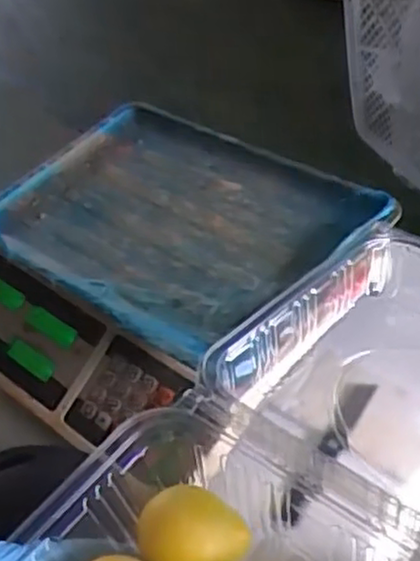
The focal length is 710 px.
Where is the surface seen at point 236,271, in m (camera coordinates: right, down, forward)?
(0.023, -0.007, 0.618)

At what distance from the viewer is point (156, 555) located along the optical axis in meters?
0.285

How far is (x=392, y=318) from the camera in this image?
0.660 meters

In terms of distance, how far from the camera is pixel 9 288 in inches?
27.14

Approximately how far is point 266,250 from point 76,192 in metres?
0.213

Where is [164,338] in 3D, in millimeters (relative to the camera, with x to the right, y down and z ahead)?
(-36, 46, 563)

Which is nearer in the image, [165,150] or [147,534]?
[147,534]

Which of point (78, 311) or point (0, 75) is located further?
point (0, 75)

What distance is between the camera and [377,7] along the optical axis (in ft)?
3.845

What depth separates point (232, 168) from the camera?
0.721 metres

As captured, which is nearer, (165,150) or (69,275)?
(69,275)

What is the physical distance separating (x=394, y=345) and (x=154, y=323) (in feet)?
0.772

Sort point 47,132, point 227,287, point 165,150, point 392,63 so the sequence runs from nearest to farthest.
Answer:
1. point 227,287
2. point 165,150
3. point 392,63
4. point 47,132

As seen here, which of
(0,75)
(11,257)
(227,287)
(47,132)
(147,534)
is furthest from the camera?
(0,75)

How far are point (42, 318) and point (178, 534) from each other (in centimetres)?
40.8

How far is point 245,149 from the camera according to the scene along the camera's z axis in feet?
2.398

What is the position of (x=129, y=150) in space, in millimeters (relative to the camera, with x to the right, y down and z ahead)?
(-86, -139, 770)

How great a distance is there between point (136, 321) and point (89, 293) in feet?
0.183

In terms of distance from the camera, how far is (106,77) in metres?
1.674

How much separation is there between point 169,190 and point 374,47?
67.7 centimetres

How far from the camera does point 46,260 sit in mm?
657

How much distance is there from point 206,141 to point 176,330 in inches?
10.10

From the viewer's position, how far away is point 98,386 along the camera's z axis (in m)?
0.606
